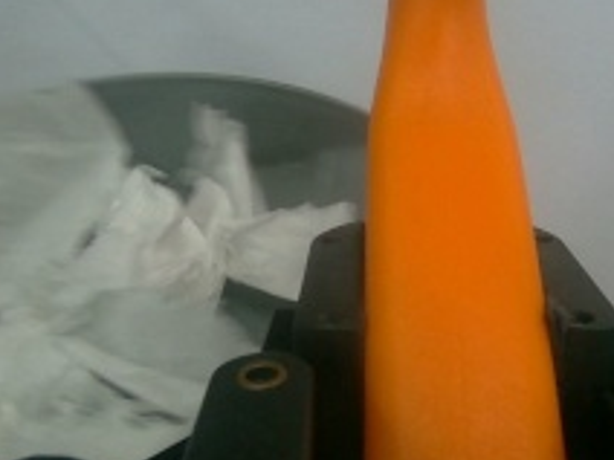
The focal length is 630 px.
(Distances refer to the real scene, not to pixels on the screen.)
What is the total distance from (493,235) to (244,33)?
0.166m

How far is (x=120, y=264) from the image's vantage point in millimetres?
178

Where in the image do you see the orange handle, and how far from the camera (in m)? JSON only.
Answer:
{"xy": [453, 328], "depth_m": 0.076}

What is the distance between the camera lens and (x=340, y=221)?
174 millimetres

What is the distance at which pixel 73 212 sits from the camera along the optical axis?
7.44 inches

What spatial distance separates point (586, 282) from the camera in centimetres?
8.3

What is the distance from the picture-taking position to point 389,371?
0.245 ft

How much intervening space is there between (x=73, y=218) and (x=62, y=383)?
1.92 inches

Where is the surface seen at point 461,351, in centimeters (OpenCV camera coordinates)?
(1.9, 1.5, 7.4)

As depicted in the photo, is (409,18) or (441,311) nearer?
(441,311)

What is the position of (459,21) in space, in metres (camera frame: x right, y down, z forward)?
(0.025, -0.034, 0.102)

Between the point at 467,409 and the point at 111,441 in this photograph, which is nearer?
the point at 467,409

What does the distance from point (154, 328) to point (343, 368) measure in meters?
0.101

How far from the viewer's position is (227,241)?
6.88 inches

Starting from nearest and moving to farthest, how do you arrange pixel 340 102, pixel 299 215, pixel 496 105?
pixel 496 105, pixel 299 215, pixel 340 102

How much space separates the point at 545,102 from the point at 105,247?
0.133 metres

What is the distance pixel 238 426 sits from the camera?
0.208ft

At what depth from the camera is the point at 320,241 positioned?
0.338ft
